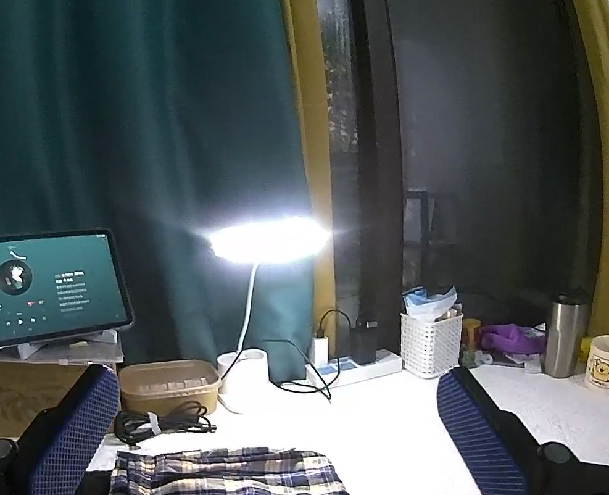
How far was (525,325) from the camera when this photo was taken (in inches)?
31.64

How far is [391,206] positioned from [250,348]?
1.320 ft

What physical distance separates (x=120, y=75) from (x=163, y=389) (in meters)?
0.507

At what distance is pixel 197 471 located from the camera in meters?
0.333

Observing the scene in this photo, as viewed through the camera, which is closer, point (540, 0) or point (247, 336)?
point (247, 336)

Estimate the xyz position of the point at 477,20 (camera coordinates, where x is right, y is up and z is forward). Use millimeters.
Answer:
(470, 604, 805)

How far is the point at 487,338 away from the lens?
0.768 meters

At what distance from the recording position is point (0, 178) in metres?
0.514

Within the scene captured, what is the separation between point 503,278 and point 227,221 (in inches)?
28.05

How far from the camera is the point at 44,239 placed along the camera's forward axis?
0.504m

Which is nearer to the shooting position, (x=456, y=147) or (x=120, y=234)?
(x=120, y=234)

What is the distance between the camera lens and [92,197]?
1.918 ft

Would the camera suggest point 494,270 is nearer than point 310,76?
No

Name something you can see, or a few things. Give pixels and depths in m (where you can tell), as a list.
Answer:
- steel tumbler (566, 332): 0.583 m
- brown container (168, 384): 0.545 m
- coiled black cable (164, 423)
- power strip (353, 369): 0.698 m
- white basket (429, 344): 0.677 m
- tablet (49, 286): 0.478 m

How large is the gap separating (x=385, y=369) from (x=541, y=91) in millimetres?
873

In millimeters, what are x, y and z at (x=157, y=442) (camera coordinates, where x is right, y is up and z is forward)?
(-210, -282, 468)

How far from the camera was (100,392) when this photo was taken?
0.291 ft

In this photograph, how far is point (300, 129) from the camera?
21.59 inches
